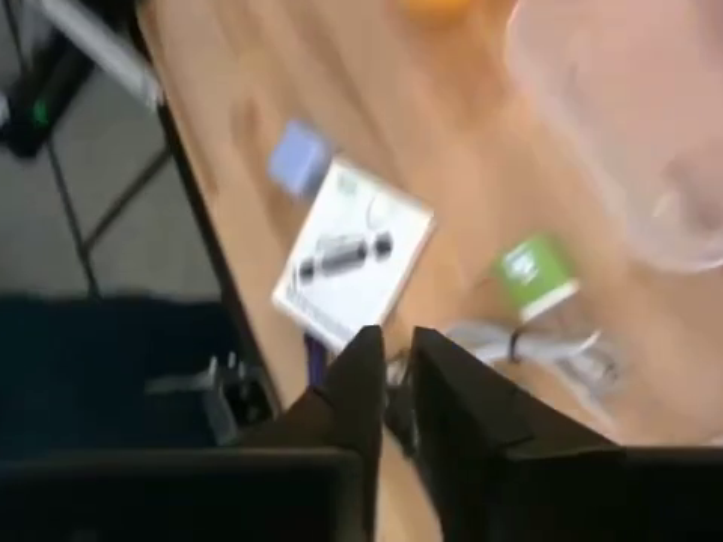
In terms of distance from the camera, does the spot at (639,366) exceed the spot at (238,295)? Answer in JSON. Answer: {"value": false}
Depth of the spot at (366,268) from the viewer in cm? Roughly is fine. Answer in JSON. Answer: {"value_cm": 33}
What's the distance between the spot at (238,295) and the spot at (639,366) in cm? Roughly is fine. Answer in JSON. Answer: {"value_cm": 31}
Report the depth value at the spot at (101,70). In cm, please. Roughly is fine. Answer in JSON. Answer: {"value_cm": 57}
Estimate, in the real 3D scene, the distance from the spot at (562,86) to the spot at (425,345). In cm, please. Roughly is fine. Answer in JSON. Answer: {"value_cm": 24}
